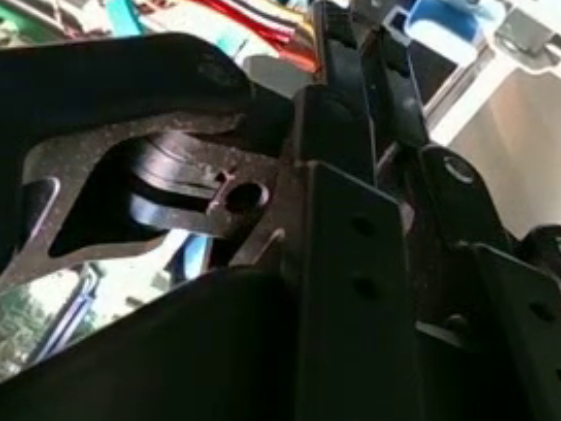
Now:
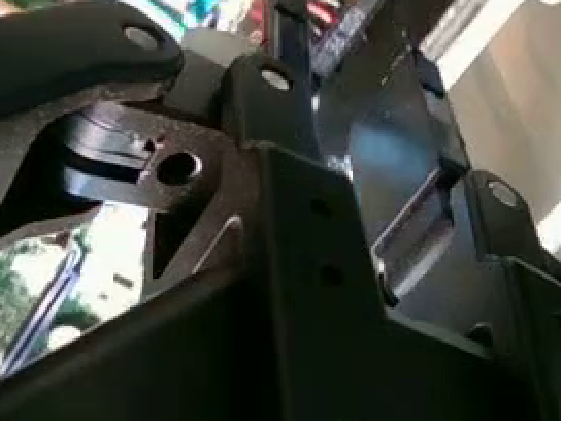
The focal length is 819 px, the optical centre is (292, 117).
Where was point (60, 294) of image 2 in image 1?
[76, 316]
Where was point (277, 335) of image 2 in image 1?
on the gripper
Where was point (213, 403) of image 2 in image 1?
on the gripper
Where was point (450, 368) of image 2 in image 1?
on the gripper
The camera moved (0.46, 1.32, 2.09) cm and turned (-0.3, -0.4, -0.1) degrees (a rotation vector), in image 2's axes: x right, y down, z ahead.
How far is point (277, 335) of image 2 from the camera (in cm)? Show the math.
Match in image 1: it moves with the camera, so can't triangulate
Depth: about 7.3 cm
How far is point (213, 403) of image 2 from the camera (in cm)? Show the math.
Match in image 1: it moves with the camera, so can't triangulate
Depth: about 7.1 cm
